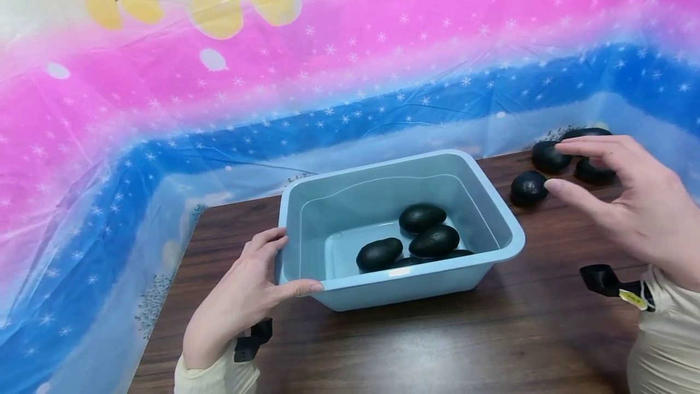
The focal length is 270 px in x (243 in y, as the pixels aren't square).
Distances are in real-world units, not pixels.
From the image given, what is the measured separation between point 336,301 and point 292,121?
399 mm

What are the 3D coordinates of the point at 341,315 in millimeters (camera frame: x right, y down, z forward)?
(-23, 227, 478)

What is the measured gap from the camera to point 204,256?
0.621 m

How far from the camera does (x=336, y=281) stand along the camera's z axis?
0.330m

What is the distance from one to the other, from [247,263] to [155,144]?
1.572 ft

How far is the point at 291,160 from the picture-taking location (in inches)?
25.48

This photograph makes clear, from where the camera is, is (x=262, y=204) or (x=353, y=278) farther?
(x=262, y=204)

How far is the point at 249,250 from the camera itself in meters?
0.329

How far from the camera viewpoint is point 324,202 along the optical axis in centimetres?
58.6

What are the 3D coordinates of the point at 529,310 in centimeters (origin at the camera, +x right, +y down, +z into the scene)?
(27.5, 19.5, 43.1)

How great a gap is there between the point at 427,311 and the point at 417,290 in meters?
0.079

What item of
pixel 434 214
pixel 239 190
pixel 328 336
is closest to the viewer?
pixel 328 336

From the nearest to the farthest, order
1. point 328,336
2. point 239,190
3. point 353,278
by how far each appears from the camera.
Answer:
1. point 353,278
2. point 328,336
3. point 239,190

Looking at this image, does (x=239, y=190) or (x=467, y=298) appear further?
(x=239, y=190)

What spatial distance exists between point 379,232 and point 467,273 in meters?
0.217

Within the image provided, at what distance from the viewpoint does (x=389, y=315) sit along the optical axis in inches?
18.32

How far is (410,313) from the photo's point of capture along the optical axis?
0.462 meters

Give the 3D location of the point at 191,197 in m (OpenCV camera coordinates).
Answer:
(-0.425, -0.004, 0.711)

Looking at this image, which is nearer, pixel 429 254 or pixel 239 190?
pixel 429 254

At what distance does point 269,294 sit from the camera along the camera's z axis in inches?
11.69

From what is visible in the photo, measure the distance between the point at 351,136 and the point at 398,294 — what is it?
38.5cm

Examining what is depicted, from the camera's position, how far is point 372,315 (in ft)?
1.547

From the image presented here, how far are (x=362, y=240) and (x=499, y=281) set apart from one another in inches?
10.26
